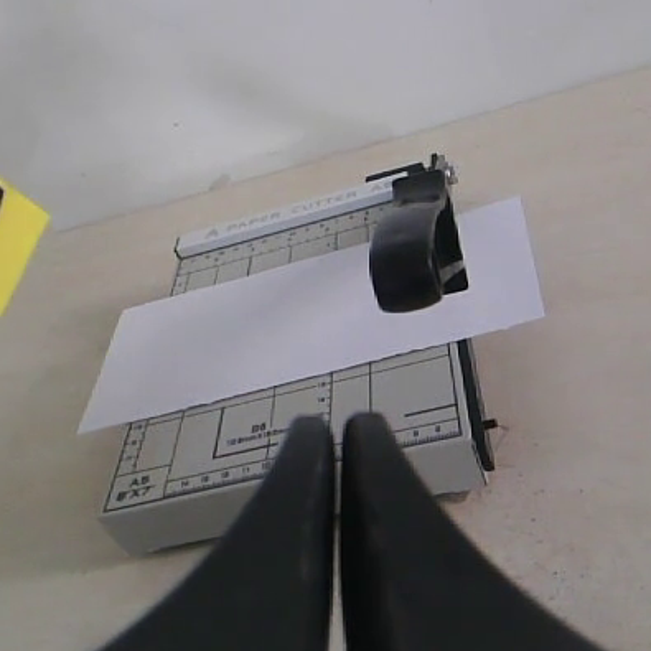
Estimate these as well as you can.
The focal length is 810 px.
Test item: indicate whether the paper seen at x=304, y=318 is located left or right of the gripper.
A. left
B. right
A
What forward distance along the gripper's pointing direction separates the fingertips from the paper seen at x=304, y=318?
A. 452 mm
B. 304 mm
B
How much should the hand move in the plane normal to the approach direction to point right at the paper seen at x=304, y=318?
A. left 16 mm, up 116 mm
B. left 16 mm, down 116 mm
B
